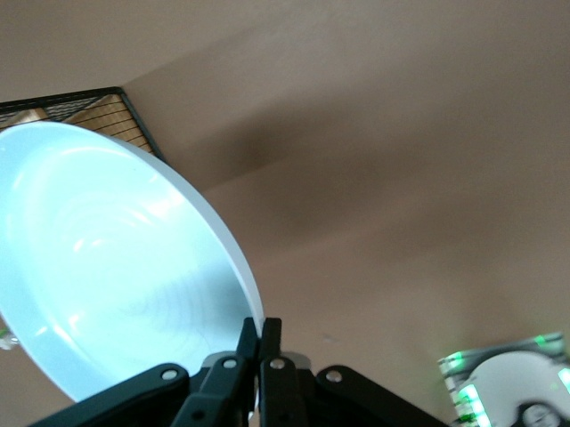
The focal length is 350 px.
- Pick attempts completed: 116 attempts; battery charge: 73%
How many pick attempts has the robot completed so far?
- The robot has completed 116 pick attempts.
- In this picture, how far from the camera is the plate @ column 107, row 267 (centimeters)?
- Maybe 18.1 centimeters.
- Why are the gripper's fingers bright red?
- They're black, not red.
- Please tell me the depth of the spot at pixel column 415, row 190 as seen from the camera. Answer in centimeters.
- Estimated at 48.6 centimeters.
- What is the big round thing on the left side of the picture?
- It is a shallow, pale blue-white bowl or plate.
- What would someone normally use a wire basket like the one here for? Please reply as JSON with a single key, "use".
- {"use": "holding and storing items"}
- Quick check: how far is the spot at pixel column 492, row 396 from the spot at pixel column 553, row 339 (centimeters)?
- That's roughly 14.1 centimeters.
